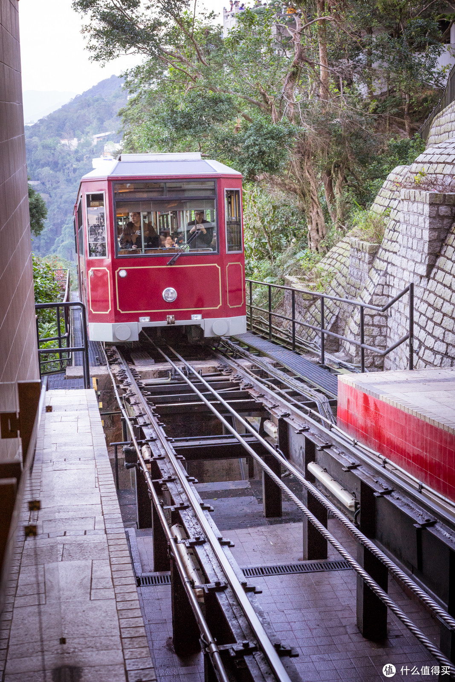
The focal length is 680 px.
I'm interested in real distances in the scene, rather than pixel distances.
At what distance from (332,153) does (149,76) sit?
625 centimetres

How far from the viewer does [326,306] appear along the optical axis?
1477 centimetres

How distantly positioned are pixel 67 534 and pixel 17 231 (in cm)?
256

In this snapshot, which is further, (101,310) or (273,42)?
(273,42)

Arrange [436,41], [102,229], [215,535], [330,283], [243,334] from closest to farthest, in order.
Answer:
[215,535] → [102,229] → [243,334] → [330,283] → [436,41]

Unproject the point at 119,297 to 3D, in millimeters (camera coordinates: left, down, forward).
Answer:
(1549, -628, 9773)

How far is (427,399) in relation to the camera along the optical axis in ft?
16.6

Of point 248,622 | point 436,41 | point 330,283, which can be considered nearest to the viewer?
point 248,622

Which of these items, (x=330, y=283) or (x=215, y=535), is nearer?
(x=215, y=535)

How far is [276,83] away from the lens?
18.7 metres

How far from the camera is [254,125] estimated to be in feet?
56.6

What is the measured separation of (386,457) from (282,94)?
15.5 m

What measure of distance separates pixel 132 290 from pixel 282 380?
278cm

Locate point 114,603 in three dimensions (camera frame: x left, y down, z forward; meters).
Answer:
(0.52, 1.21, 3.14)

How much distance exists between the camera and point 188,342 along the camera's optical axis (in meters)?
11.4

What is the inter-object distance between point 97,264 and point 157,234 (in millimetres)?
967

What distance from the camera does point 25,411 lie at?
4516mm

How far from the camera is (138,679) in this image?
254 cm

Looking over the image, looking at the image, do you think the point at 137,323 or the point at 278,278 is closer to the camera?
the point at 137,323

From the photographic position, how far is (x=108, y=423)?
32.0 feet

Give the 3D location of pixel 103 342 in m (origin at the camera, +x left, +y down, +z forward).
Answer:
(2.13, 0.03, 11.66)

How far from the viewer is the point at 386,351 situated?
725cm

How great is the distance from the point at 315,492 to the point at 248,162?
1369 cm
